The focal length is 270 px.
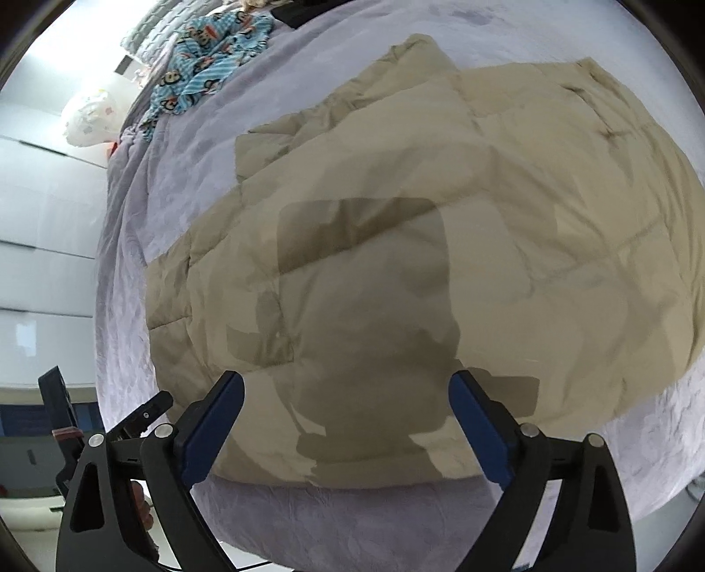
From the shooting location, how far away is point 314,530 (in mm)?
179

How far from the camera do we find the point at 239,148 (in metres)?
0.262

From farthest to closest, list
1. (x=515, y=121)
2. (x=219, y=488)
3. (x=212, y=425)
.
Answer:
(x=219, y=488), (x=515, y=121), (x=212, y=425)

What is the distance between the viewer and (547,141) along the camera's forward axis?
0.345ft

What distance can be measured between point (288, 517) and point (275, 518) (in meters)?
0.019

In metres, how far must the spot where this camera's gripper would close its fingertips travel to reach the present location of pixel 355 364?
0.020

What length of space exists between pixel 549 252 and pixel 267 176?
20.1 centimetres

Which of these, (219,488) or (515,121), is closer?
(515,121)

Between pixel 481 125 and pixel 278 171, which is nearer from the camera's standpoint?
pixel 481 125

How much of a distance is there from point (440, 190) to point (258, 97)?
14.90 inches

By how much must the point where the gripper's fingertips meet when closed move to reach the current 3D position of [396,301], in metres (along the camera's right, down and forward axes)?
(0.026, -0.036, 0.010)

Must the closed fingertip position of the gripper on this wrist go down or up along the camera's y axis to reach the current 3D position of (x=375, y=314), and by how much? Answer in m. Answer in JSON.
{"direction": "up", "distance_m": 0.029}

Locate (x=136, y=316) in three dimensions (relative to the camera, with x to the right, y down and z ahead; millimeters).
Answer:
(-399, 32, 412)

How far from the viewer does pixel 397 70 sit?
0.177m

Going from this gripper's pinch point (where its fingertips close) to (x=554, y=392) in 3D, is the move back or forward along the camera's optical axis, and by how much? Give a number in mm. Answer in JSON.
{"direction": "back", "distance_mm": 24}

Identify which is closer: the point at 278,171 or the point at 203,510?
the point at 278,171

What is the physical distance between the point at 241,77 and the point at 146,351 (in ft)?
1.731

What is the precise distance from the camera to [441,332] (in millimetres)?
129

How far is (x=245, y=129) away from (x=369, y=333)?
36.5 cm

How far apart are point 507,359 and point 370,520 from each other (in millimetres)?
163

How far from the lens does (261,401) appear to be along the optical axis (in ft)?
0.606

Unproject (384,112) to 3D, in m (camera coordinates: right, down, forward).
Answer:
(0.028, -0.129, 0.153)

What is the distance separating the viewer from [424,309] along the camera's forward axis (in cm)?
13.3

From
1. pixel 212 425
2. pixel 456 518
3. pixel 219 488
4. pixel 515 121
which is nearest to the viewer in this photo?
pixel 212 425

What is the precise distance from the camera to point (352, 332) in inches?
5.84

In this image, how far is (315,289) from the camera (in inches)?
6.09

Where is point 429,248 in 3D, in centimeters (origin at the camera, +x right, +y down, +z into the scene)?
(4.4, -2.7, 13.4)
